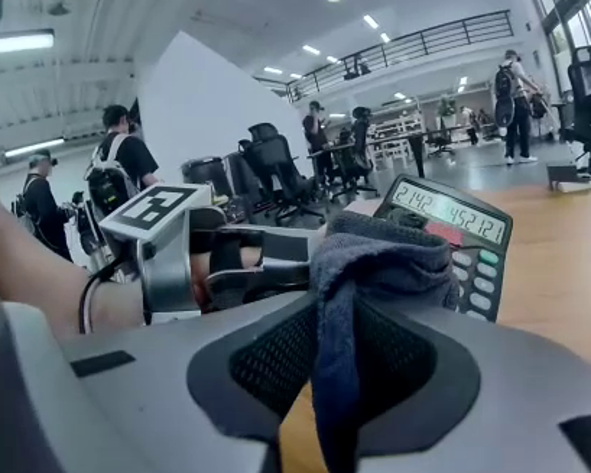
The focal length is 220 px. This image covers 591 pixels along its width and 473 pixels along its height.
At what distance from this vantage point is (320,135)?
3.55 m

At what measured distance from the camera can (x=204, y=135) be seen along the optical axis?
3235mm

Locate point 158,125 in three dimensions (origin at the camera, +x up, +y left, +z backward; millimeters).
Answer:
(1406, 1958, -2587)

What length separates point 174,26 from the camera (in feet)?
4.91

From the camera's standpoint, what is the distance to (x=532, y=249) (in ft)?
0.99

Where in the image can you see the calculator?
(464,236)

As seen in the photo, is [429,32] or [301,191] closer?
[301,191]

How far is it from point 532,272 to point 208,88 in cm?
443.1

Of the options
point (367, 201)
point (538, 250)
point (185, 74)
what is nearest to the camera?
point (538, 250)

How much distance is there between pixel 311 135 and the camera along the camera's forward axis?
3575mm

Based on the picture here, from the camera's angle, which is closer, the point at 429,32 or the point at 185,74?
the point at 185,74

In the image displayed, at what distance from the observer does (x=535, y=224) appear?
1.149ft

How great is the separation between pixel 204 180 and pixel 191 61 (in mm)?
2166

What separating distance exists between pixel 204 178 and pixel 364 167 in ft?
7.11

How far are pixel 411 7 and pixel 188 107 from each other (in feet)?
20.82

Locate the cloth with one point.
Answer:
(377,250)

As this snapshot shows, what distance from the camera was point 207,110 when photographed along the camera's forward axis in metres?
3.24

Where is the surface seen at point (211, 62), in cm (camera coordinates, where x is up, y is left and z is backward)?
(308.2, 172.7, -322.1)

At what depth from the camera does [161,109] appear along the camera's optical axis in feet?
8.47
